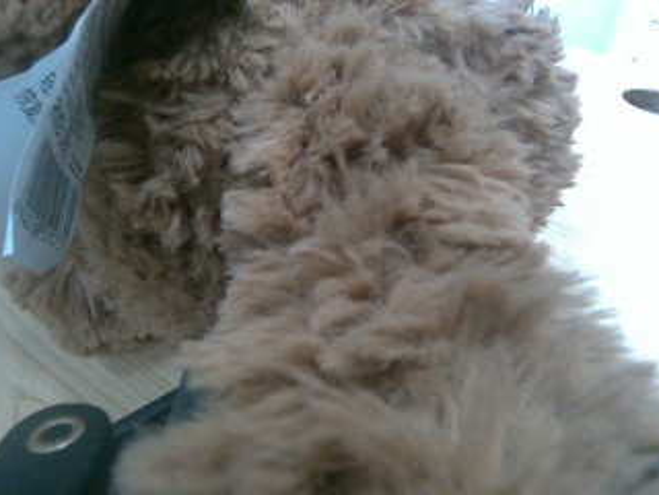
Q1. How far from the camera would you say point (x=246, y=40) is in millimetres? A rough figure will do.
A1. ~90 millimetres

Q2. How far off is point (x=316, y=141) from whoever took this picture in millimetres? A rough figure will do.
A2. ~80 millimetres

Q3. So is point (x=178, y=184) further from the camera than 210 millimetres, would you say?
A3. No

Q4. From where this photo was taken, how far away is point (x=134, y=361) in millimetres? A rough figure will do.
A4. ~150 millimetres

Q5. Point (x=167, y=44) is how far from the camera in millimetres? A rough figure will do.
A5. ~94 millimetres

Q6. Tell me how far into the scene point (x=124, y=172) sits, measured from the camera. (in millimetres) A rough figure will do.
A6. ~98 millimetres

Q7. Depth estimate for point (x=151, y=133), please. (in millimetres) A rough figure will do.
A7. ~95 millimetres

